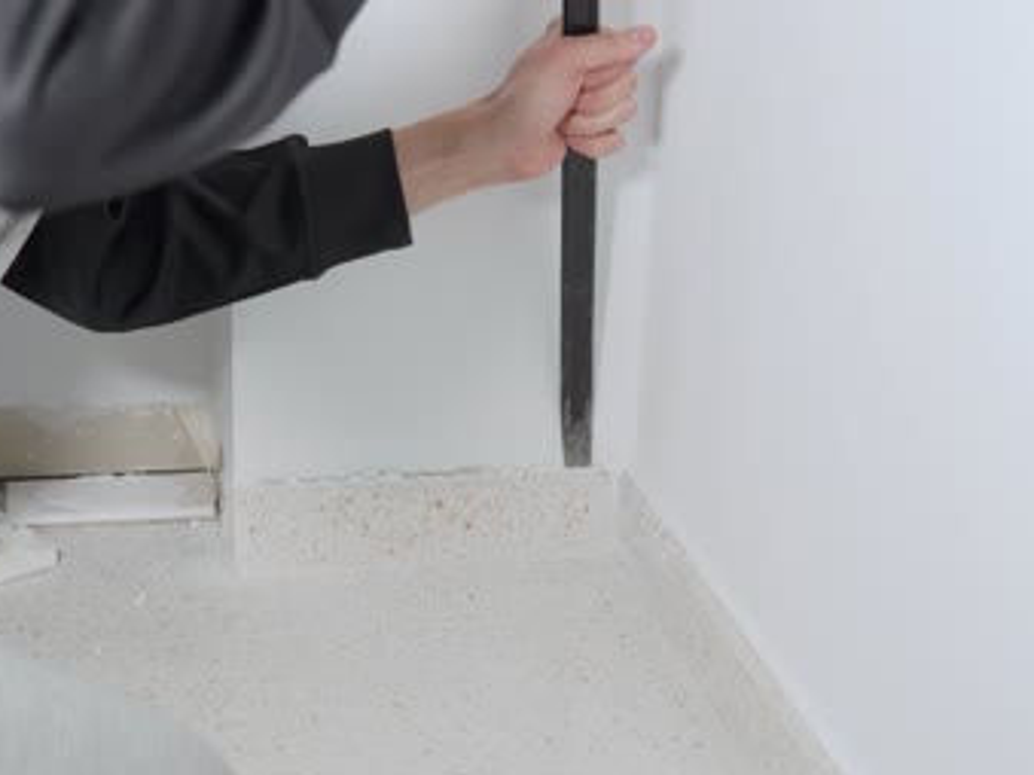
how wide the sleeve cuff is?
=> About 0.09 meters.
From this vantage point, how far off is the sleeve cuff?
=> About 1.85 meters.
